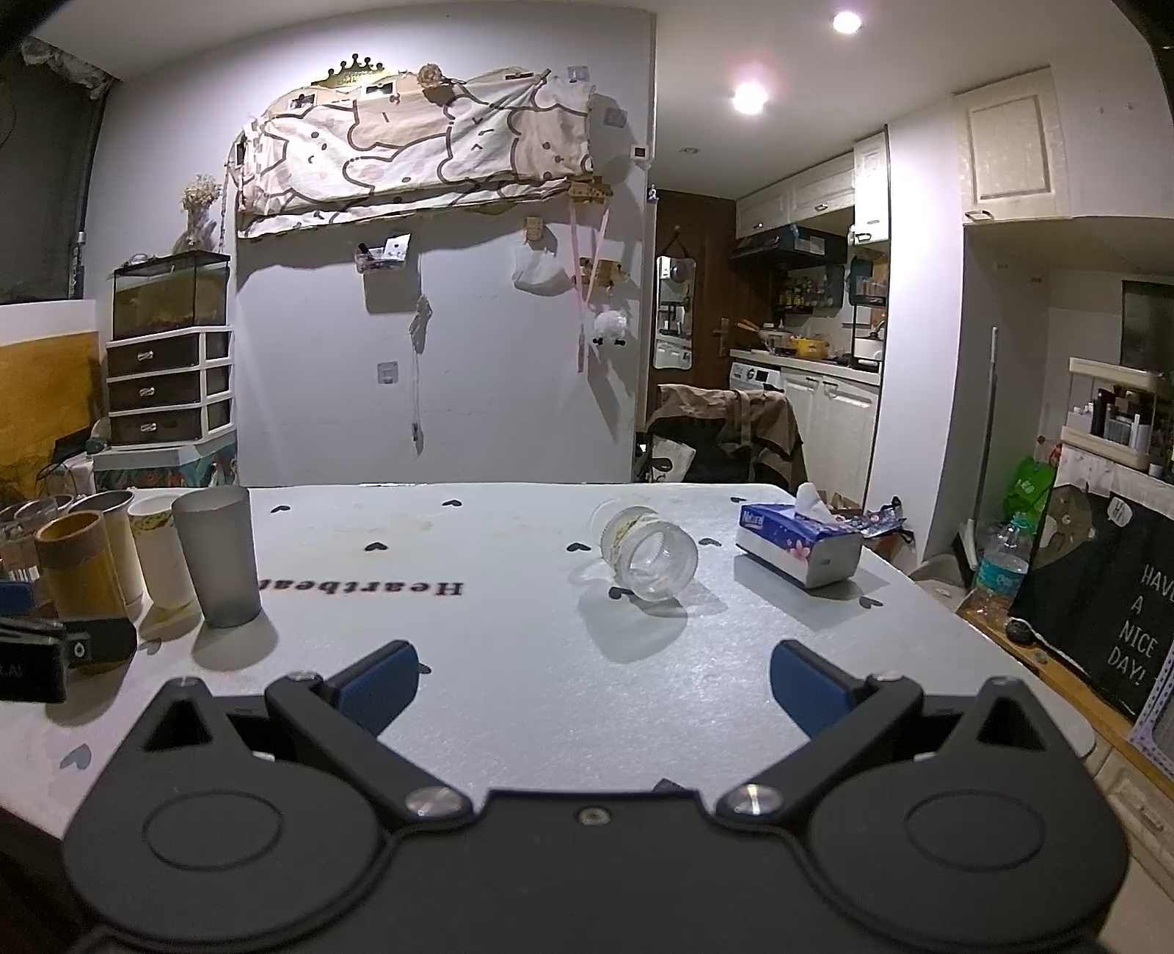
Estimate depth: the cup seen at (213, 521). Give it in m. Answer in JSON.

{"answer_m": 0.37}

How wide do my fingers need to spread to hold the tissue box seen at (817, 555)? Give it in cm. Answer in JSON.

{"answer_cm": 6}

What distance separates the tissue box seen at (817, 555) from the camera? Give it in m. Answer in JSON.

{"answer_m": 0.51}

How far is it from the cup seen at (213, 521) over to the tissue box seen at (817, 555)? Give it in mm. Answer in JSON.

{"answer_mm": 551}

